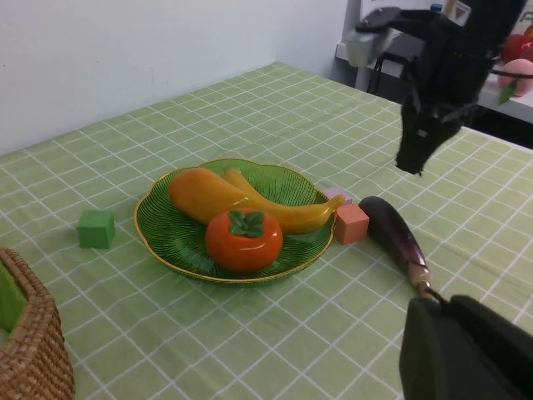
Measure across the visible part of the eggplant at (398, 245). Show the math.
Real span ≈ 3.5 cm
Endpoints: (389, 254), (412, 234)
Span in the image = √((412 − 389)² + (254 − 234)²) = 30 px
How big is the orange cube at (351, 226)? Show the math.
Real span ≈ 5.0 cm
Endpoints: (349, 244), (354, 204)
Span in the image = √((354 − 349)² + (244 − 204)²) = 40 px
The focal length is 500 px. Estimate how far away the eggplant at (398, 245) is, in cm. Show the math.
Depth = focal length × real span / span in the image = 500 × 3.5 / 30 = 58.3 cm
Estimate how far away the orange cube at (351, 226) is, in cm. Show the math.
Depth = focal length × real span / span in the image = 500 × 5.0 / 40 = 62.5 cm
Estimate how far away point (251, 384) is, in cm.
44.8
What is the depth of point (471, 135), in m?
0.861
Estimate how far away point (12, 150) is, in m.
0.756
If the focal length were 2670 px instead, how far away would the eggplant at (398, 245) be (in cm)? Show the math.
Depth = focal length × real span / span in the image = 2670 × 3.5 / 30 = 311.5 cm
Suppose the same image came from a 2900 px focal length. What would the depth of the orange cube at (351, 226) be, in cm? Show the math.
Depth = focal length × real span / span in the image = 2900 × 5.0 / 40 = 362.5 cm
